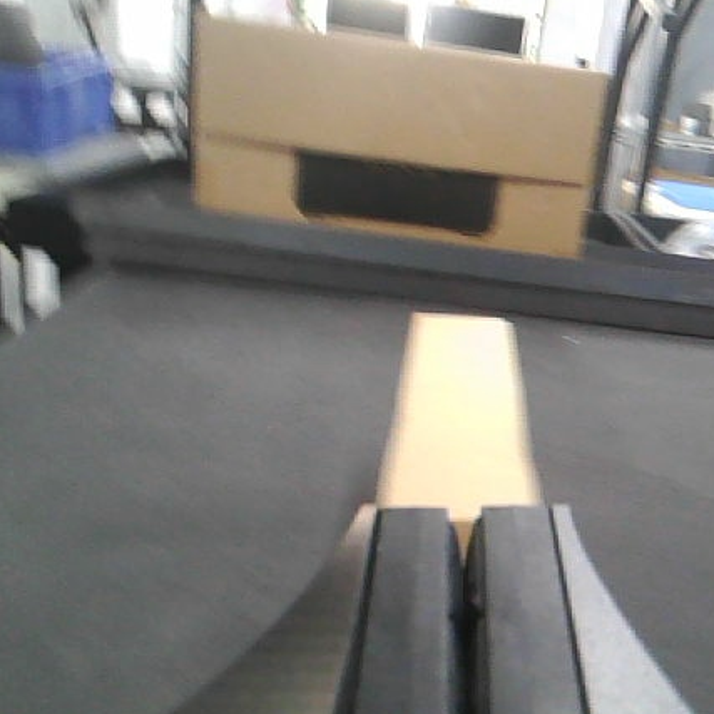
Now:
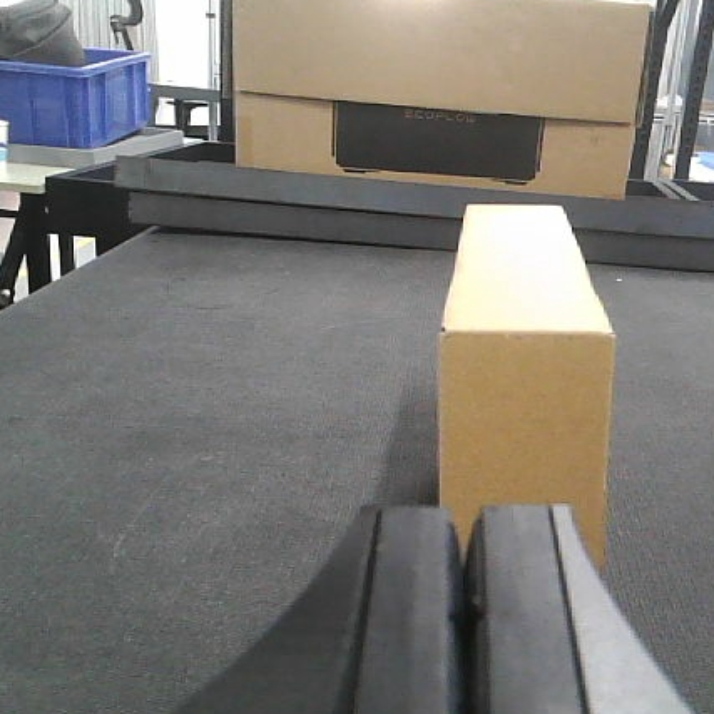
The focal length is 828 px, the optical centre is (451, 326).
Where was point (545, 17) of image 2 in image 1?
[510, 80]
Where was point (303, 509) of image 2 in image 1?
[253, 615]
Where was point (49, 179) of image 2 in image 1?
[8, 202]
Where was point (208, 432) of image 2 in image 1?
[161, 521]
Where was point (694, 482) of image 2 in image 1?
[631, 582]
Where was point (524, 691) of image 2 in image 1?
on the gripper
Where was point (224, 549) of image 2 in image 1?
[174, 663]
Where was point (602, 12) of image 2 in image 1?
[559, 80]
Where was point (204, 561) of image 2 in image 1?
[154, 677]
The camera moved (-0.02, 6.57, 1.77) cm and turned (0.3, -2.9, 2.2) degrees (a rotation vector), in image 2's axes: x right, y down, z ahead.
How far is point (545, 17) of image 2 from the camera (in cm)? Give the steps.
In image 1: (510, 80)
Lens distortion: small
Corrected for the turn = (510, 80) rotated by (-0.3, 2.9, -2.2) degrees = (543, 81)
Disparity in y = 81 - 17 = 64 px
Pixels from centre = 81 - 326 = -245 px
Depth = (focal length * move down - pixels from centre * move ahead) / disparity = (828 * 6.57 - (-245) * 1.77) / 64 = (5439.96 - (-433.65)) / 64 = 5873.61 / 64 = 91.8 cm
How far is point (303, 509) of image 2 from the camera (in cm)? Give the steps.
In image 1: (253, 615)
Lens distortion: small
Corrected for the turn = (253, 615) rotated by (-0.3, 2.9, -2.2) degrees = (308, 623)
Disparity in y = 623 - 509 = 114 px
Pixels from centre = 623 - 326 = 297 px
Depth = (focal length * move down - pixels from centre * move ahead) / disparity = (828 * 6.57 - 297 * 1.77) / 114 = (5439.96 - 525.69) / 114 = 4914.27 / 114 = 43.1 cm
